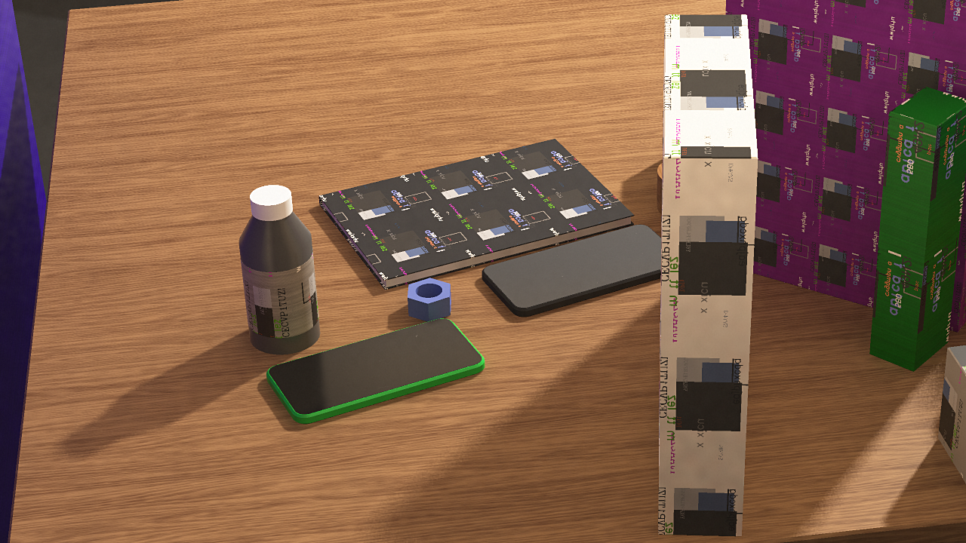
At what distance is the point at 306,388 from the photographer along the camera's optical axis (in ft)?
4.75

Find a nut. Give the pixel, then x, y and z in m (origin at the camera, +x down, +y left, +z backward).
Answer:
(429, 299), at (0.021, 0.041, -1.525)

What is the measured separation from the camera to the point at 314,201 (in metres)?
1.69

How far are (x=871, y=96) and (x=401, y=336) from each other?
385 mm

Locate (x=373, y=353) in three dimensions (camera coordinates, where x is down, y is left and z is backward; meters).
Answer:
(0.060, 0.080, -1.481)

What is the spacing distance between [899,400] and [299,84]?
708mm

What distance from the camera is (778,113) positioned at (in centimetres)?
148.9

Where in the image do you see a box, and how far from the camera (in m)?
(919, 228), 1.392 m

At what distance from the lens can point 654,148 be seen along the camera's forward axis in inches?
68.97

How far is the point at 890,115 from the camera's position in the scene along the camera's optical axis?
1.37 meters

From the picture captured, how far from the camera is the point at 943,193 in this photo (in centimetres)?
138.9

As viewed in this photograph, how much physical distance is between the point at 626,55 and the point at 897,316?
1.817 feet

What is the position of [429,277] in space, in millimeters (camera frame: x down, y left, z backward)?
(4, 42, -1583)

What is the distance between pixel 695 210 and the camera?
1175mm

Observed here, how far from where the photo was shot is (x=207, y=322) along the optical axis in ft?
5.05

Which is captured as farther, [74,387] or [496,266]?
[496,266]

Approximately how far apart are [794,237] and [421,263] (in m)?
0.29

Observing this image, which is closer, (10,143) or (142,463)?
(142,463)
